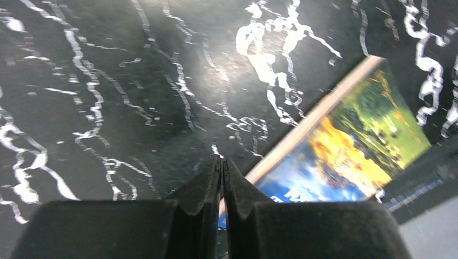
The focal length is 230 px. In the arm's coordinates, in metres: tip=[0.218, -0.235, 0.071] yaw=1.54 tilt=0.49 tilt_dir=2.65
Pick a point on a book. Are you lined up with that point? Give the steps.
Book: pixel (357, 140)
Going straight down, the gripper lands at: (206, 125)
Error right in the picture ≈ 0.147 m
Error up in the picture ≈ -0.025 m
Picture right, in the arm's axes = (cos(yaw), sin(yaw)) = (cos(1.54), sin(1.54)) = (0.031, 1.000)
Picture up, in the arm's axes = (-sin(yaw), cos(yaw)) = (-1.000, 0.031)
Move = error right × picture right + error up × picture up = 0.147 × (0.031, 1.000) + (-0.025) × (-1.000, 0.031) = (0.030, 0.146) m
Goal = tip + move = (0.218, -0.235) + (0.030, 0.146) = (0.248, -0.089) m
Distance to move = √(0.030² + 0.146²) = 0.149 m
Lined up (within 0.02 m)? 0.149 ≥ 0.02, so no
